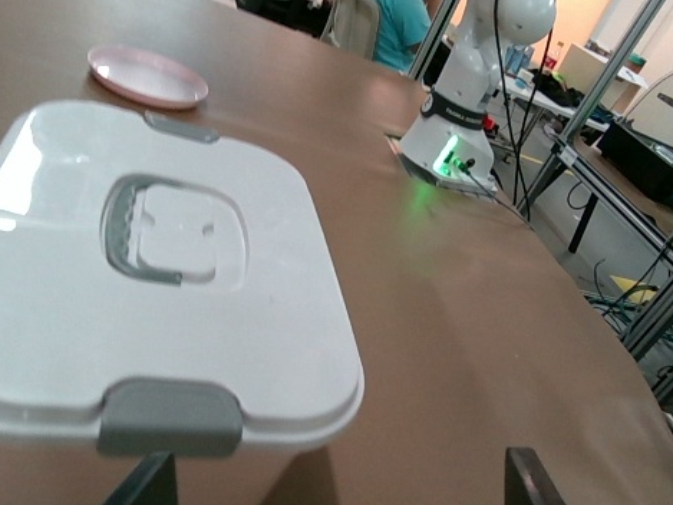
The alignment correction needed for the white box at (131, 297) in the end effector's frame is 5 in left and 1 in up.
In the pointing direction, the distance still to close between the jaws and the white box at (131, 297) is 6 in.
